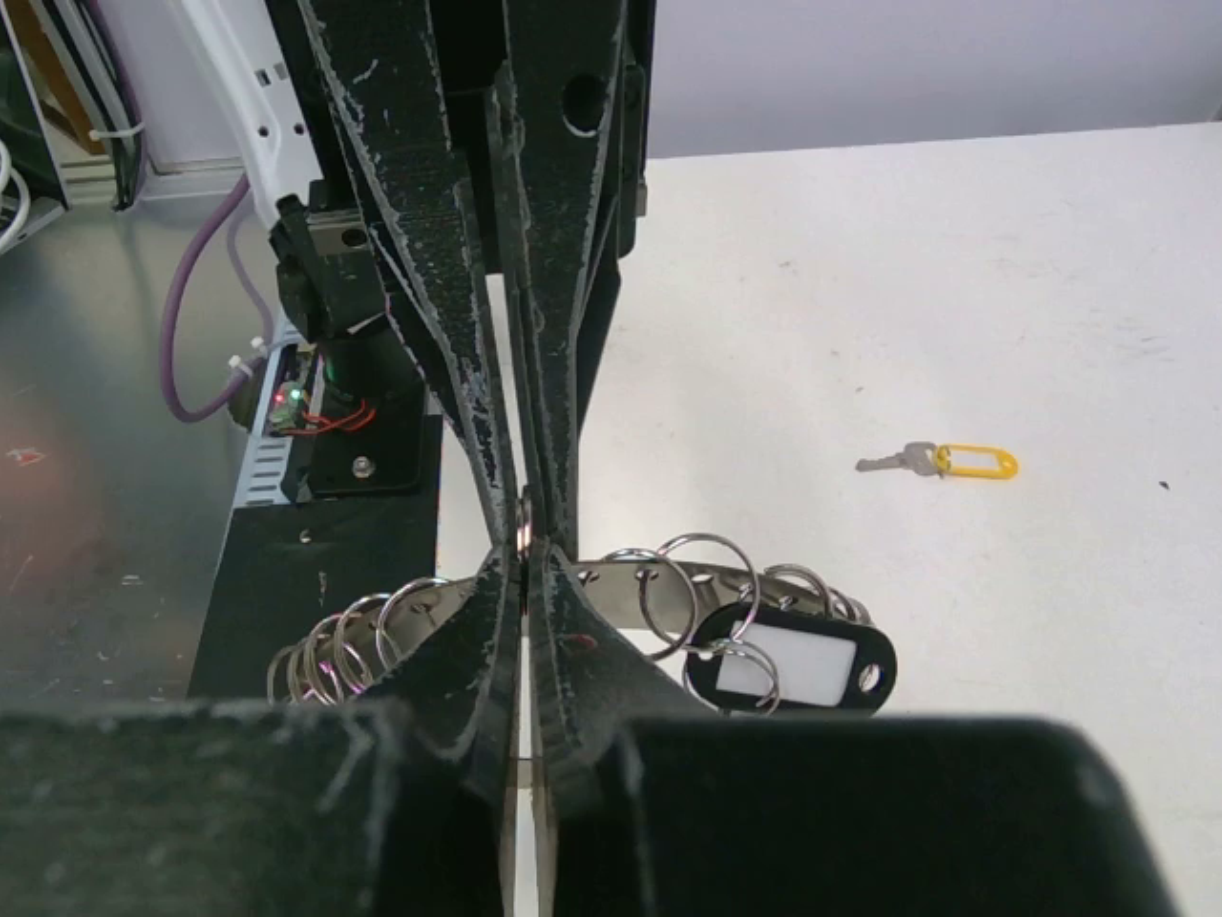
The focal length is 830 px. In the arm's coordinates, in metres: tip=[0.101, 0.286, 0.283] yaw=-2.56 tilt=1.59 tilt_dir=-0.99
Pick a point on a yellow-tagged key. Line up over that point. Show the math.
Yellow-tagged key: pixel (1001, 472)
Going straight down, the gripper lands at: (571, 911)
Error right in the picture ≈ 0.259 m
Error up in the picture ≈ 0.230 m
Picture right, in the arm's axes = (cos(yaw), sin(yaw)) = (cos(-2.56), sin(-2.56)) = (-0.836, -0.549)
Picture up, in the arm's axes = (-sin(yaw), cos(yaw)) = (0.549, -0.836)
Move = error right × picture right + error up × picture up = 0.259 × (-0.836, -0.549) + 0.230 × (0.549, -0.836) = (-0.090, -0.334) m
New position = tip + move = (0.101, 0.286) + (-0.090, -0.334) = (0.011, -0.048) m
Distance to move = √((-0.090)² + (-0.334)²) = 0.346 m
Lined up before moving (within 0.02 m)? 0.346 ≥ 0.02, so no
